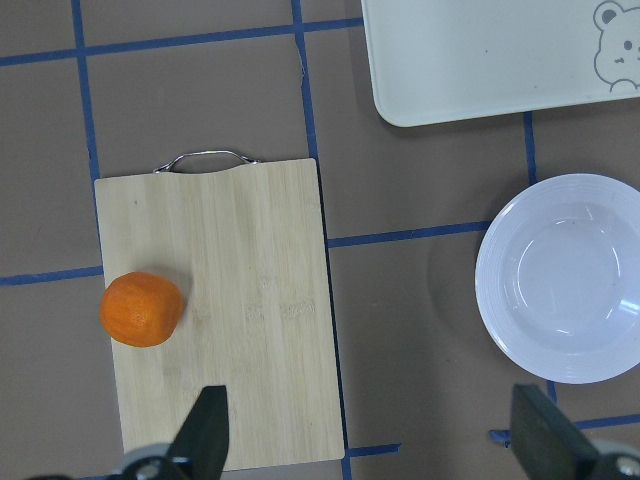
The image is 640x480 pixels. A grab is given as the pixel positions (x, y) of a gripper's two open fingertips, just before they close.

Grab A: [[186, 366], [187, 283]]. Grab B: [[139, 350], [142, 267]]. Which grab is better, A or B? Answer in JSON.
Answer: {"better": "B", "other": "misses"}

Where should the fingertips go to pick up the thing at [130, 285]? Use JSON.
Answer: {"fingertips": [[122, 268], [161, 349]]}

